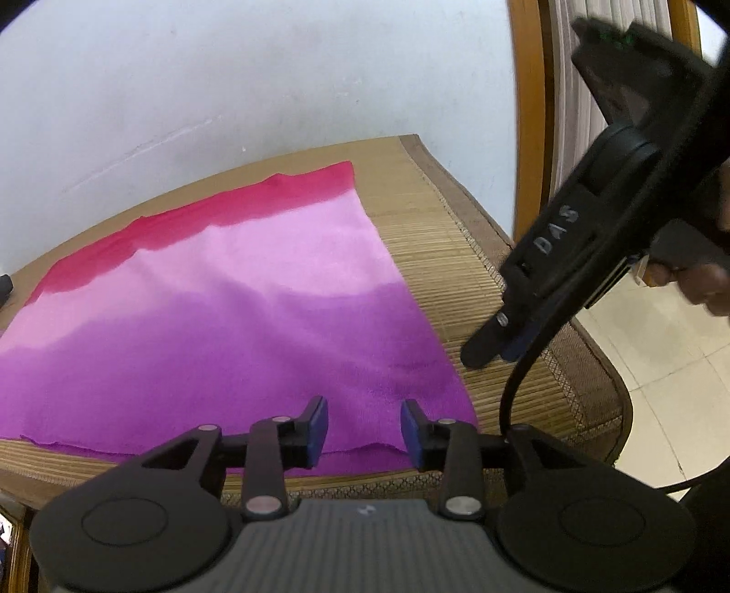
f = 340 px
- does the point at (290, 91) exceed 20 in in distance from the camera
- Yes.
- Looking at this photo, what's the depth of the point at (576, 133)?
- 36.9 in.
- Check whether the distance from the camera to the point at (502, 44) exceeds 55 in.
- No.
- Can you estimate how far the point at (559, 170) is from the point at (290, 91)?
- 36.9 in.
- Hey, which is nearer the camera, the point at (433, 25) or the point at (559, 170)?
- The point at (433, 25).
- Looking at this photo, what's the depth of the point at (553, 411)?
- 8.3 in.
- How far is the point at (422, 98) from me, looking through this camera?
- 30.4 in.
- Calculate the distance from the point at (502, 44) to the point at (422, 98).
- 12.6 in.
